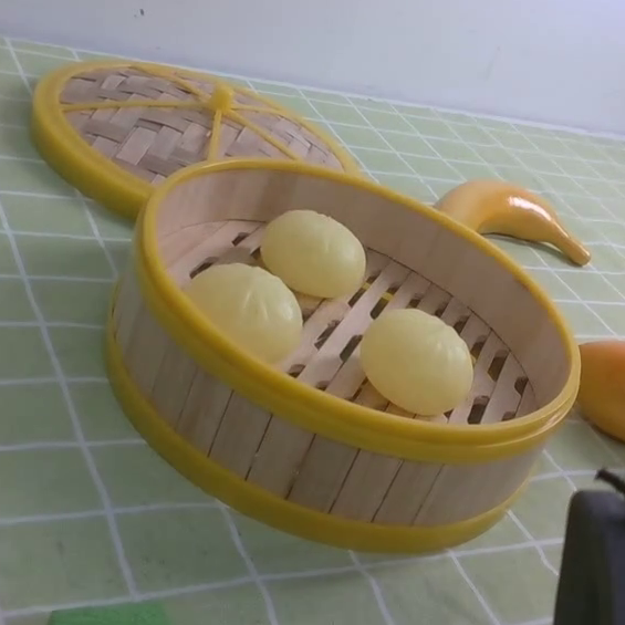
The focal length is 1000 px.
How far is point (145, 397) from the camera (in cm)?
41.3
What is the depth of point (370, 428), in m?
0.376
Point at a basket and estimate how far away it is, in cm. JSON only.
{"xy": [300, 406], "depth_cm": 37.3}
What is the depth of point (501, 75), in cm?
94.8
